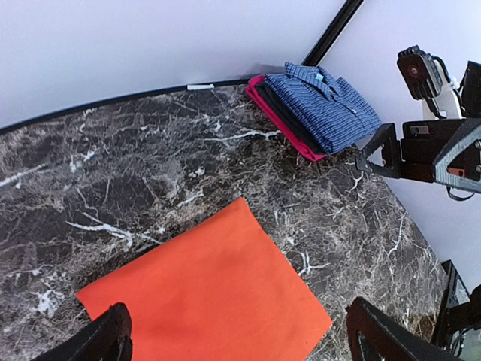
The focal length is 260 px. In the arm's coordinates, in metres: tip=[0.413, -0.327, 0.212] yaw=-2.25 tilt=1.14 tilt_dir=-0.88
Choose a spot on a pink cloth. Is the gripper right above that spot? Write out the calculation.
Pink cloth: pixel (288, 128)
Going straight down, the gripper lands at: (174, 339)
Gap right in the image ≈ 0.176 m
Gap up in the image ≈ 0.370 m
Image right, in the arm's axes = (cos(yaw), sin(yaw)) = (cos(-2.25), sin(-2.25)) = (-0.628, -0.778)
Image up, in the arm's axes = (-sin(yaw), cos(yaw)) = (0.778, -0.628)
Move = gap right * image right + gap up * image up = 0.176 * (-0.628, -0.778) + 0.370 * (0.778, -0.628) = (0.177, -0.369) m
Goal = tip + move = (0.413, -0.327) + (0.177, -0.369) = (0.590, -0.696) m
Distance to move = sqrt(0.177^2 + (-0.369)^2) = 0.409 m
Lined up (within 0.02 m)? 0.409 >= 0.02, so no
